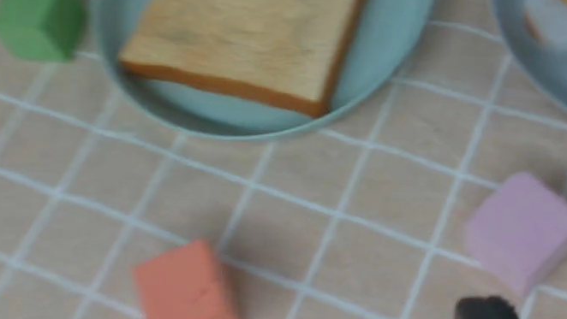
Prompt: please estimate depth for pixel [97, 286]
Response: Around 15.1 in.

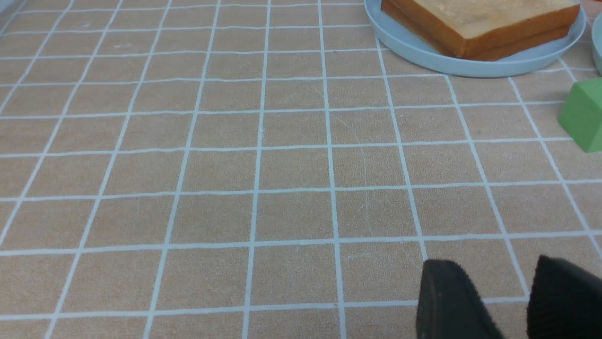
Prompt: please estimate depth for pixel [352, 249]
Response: Around 10.5 in.

